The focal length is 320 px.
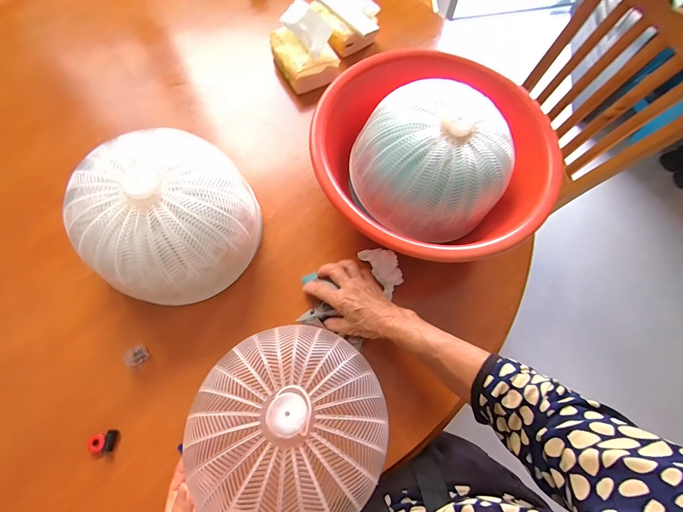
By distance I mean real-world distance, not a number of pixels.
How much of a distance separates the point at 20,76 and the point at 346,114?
65.9 cm

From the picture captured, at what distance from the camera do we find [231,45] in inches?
31.58

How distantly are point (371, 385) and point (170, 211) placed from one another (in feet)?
1.060

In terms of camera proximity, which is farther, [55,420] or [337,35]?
[337,35]

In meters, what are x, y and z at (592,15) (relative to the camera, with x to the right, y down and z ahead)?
(0.591, -0.566, 0.759)

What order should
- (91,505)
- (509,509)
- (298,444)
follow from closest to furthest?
(509,509) < (298,444) < (91,505)

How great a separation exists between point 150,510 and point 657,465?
53.6 cm

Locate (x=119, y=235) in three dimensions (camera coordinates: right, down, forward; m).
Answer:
(-0.265, -0.024, 0.385)

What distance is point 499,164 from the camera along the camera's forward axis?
0.439 m

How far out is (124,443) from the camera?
0.438m

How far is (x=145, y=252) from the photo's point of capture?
0.388 m

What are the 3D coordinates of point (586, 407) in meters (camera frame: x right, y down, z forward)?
(0.224, 0.138, 0.295)

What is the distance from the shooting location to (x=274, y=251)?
533 millimetres

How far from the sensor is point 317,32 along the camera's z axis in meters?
0.579

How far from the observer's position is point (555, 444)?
0.275 meters

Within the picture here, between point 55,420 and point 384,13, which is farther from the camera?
point 384,13

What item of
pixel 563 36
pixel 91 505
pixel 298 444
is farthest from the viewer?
pixel 563 36

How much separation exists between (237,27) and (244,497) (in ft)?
3.133

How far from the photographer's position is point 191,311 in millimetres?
496

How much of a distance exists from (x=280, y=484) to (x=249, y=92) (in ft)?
2.530

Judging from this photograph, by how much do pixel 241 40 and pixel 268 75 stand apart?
12.5 centimetres

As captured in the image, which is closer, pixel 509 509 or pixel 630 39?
pixel 509 509

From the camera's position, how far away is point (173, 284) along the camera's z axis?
423mm
